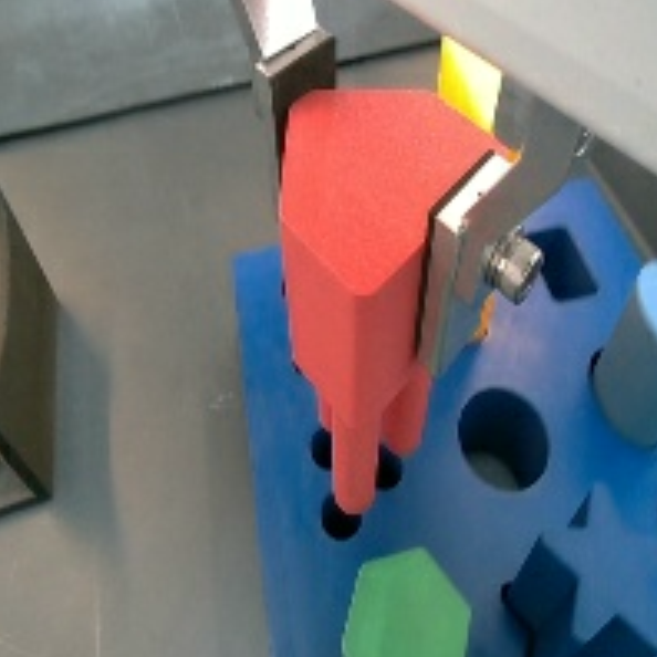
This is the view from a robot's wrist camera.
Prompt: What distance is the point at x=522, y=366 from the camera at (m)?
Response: 0.262

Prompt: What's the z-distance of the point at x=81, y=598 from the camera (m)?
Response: 0.264

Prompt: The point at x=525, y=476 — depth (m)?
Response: 0.270

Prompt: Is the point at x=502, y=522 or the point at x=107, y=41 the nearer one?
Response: point at x=502, y=522

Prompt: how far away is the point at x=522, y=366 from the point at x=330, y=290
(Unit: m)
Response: 0.177

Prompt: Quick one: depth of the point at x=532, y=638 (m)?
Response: 0.197

